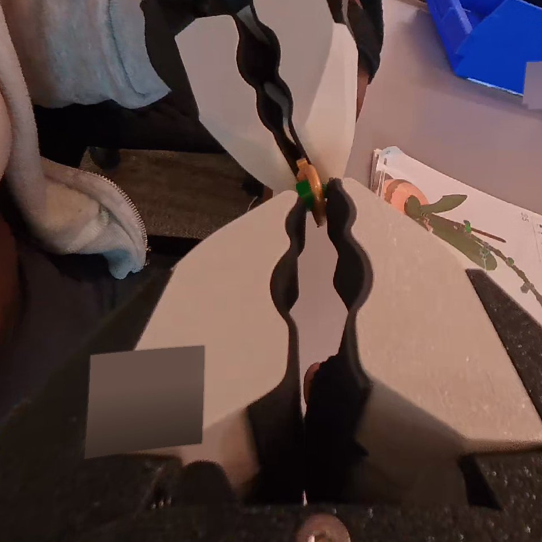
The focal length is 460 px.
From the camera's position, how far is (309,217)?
1.039 ft

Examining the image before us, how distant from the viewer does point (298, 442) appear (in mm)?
233

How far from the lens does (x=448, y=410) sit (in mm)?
67

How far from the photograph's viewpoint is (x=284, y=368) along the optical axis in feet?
0.25
